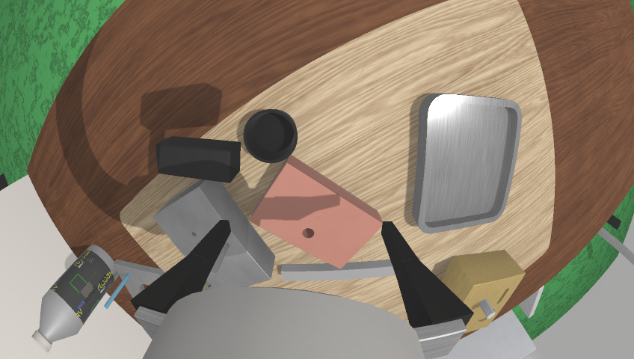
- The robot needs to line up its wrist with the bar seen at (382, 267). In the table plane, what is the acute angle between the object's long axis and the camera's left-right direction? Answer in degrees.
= 1
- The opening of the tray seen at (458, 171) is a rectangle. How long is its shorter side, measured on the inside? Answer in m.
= 0.103
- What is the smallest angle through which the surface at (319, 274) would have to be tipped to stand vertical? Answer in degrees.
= 88
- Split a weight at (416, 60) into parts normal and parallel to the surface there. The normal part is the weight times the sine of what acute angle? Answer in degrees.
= 90
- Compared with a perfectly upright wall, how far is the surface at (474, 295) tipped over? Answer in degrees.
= 90
